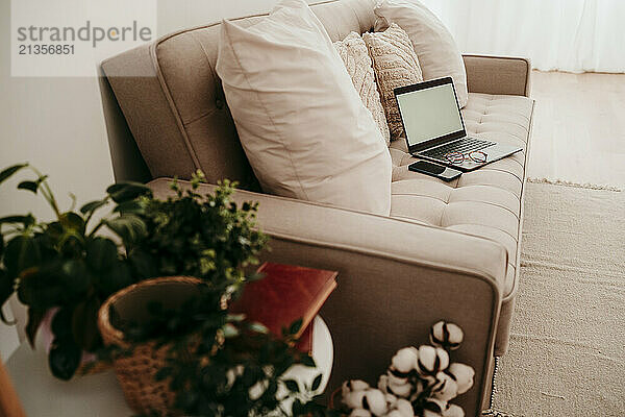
Depth of the laptop keyboard at pixel <457, 147> from the viewer, in feet? -> 8.1
width of the red book at pixel <286, 298>, in feet? -> 0.5
Work out how long the laptop at pixel <443, 127> is. Measure in feet. -> 1.1
i need the depth for the smartphone at pixel <434, 170>
Measure in feet. -> 7.6
